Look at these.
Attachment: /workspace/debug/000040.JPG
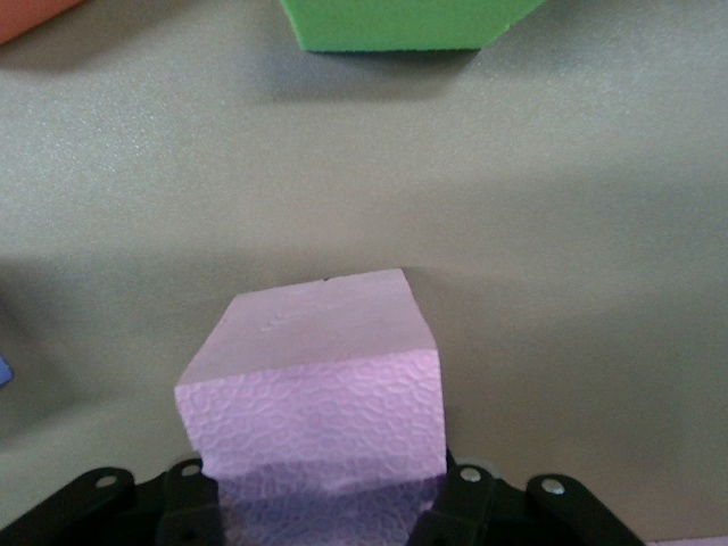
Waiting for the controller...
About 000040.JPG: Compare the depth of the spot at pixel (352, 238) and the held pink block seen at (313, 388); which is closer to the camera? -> Should be the held pink block seen at (313, 388).
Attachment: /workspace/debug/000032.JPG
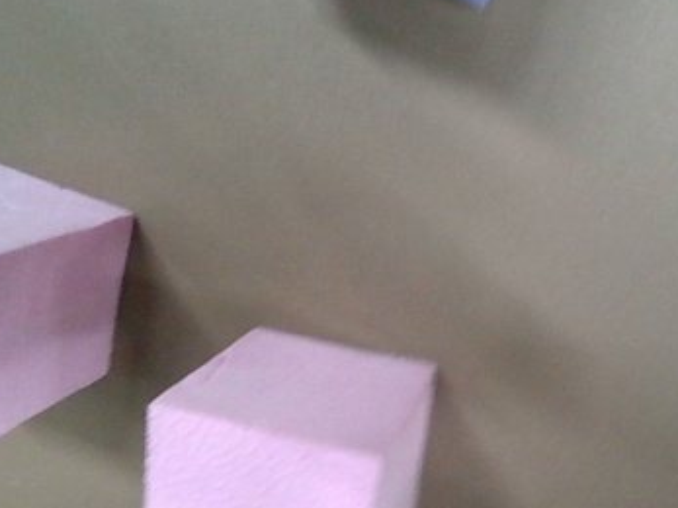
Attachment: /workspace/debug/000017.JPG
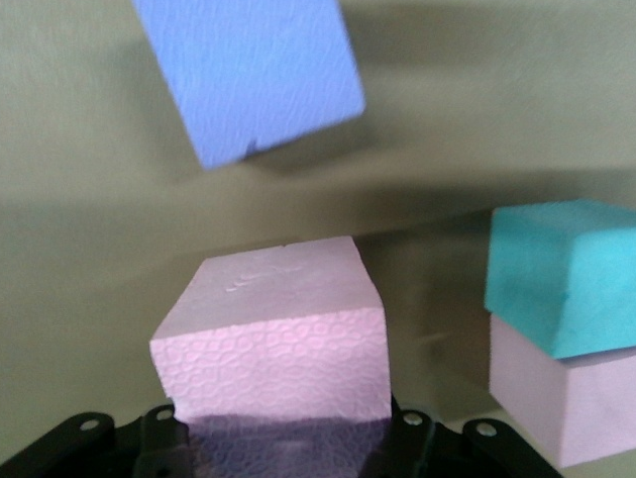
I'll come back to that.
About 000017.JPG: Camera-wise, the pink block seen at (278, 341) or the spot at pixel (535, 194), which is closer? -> Pretty sure it's the pink block seen at (278, 341).
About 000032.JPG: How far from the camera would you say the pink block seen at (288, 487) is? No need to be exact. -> About 0.18 metres from the camera.
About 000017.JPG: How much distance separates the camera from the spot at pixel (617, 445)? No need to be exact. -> 0.19 metres or so.
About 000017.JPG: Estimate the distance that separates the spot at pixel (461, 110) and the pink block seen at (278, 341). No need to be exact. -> Straight line: 0.16 metres.
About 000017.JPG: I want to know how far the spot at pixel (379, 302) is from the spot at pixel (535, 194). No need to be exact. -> Close to 0.17 metres.
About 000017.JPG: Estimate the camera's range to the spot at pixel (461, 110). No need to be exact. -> 0.20 metres from the camera.
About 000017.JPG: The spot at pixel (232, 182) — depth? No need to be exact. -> Somewhere near 0.19 metres.
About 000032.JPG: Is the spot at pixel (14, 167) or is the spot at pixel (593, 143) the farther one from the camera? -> The spot at pixel (14, 167), it's more distant.
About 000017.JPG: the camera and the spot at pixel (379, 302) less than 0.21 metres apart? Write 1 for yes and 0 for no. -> 1
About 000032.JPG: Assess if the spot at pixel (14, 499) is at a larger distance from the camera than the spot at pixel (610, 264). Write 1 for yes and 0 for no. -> 1
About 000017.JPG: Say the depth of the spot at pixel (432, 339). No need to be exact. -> I'd say 0.23 metres.
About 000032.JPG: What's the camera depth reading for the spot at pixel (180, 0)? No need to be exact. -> That's 0.23 metres.
